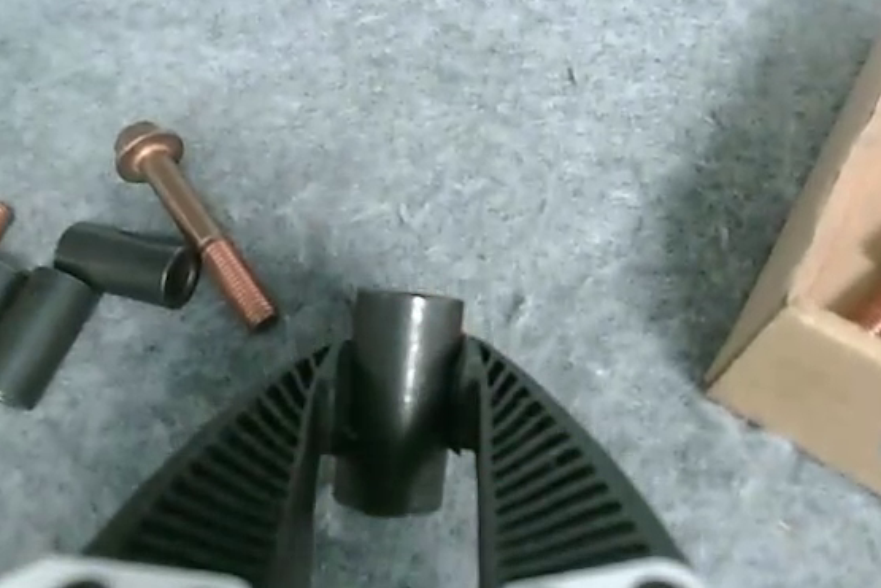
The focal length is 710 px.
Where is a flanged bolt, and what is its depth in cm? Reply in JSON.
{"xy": [192, 223], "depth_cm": 19.9}
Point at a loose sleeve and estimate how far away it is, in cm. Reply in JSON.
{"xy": [129, 263], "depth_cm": 18.8}
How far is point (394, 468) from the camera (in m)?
0.118
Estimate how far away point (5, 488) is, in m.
0.174
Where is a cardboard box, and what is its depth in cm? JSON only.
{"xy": [824, 320], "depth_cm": 13.3}
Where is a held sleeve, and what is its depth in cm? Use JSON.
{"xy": [394, 406], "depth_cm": 11.9}
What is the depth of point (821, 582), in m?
0.155
